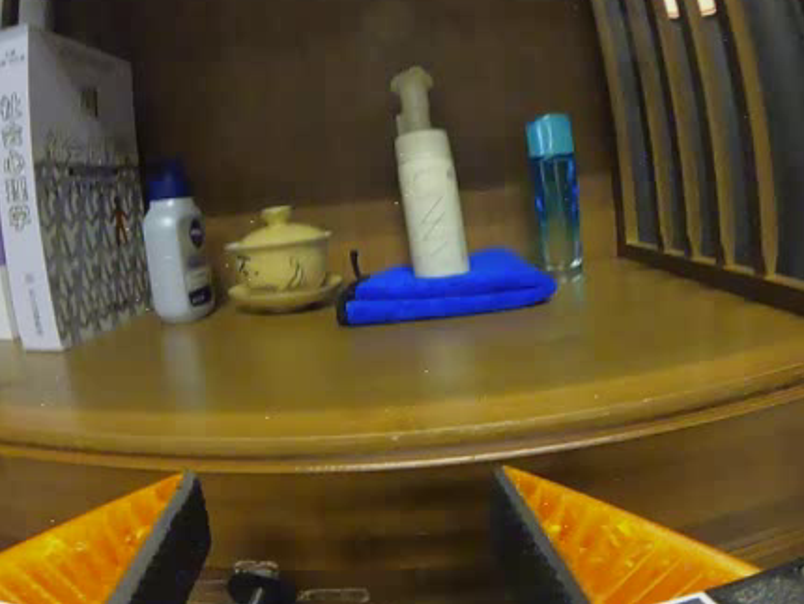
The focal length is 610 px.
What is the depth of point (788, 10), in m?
0.239
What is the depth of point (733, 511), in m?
0.183
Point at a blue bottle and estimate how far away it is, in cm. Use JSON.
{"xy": [545, 133], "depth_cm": 44.4}
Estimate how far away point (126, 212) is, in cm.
49.3
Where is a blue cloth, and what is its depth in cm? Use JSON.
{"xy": [404, 296], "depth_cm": 39.2}
